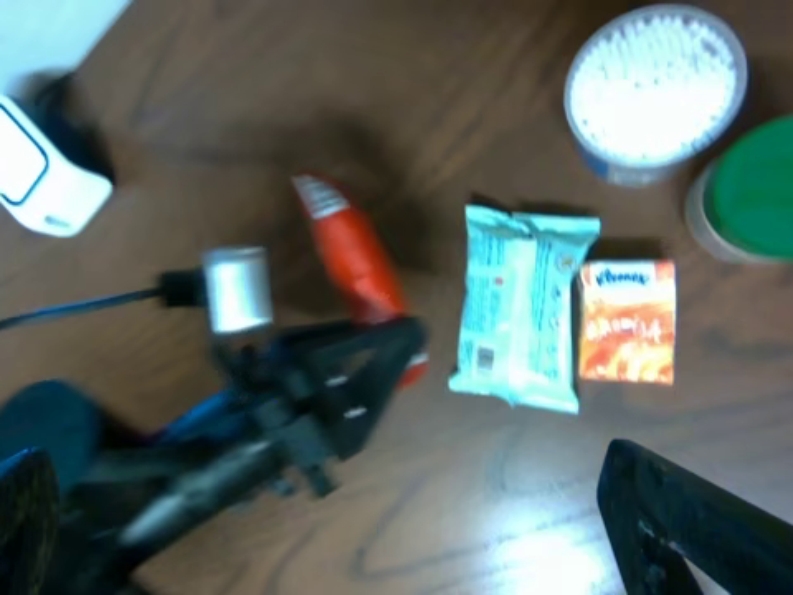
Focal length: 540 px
What tool-frame translation puts the tip on the green-lidded bottle? Round it. Spell it out. right by eight inches, then up by zero inches, then forward by seven inches
Camera view: the packet at x=527, y=248 left or right of the gripper? right
How far forward of the tool tip is the packet at x=527, y=248, along the tool axis? Round it. Spell it out. ten inches
